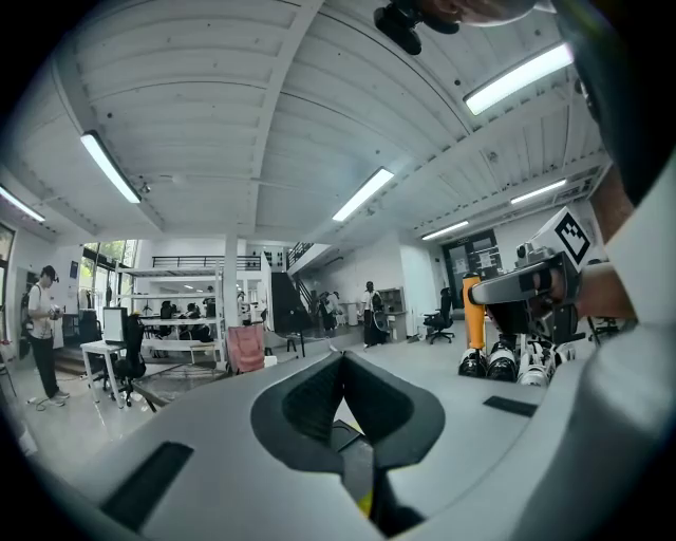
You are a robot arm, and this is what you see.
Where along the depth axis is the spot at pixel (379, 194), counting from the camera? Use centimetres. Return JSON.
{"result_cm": 258.7}
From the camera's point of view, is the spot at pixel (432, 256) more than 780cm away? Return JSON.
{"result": false}
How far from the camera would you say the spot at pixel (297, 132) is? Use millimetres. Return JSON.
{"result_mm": 1310}
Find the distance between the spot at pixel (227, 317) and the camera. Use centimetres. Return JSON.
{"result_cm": 252.5}
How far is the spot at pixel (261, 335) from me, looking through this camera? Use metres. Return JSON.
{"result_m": 2.712}
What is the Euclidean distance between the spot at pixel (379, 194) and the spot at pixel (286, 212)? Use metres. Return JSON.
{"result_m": 1.739}
